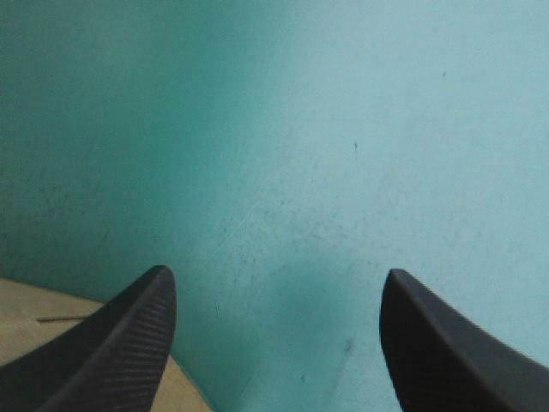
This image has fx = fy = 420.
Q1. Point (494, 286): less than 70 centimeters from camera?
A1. yes

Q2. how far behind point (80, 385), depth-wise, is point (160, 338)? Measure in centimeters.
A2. 4.2

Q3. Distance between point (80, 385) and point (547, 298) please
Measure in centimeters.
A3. 31.6

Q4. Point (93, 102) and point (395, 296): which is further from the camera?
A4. point (93, 102)

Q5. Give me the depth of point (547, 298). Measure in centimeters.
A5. 29.1

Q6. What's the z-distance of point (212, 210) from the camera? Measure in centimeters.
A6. 31.9

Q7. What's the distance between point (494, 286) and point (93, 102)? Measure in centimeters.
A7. 33.1

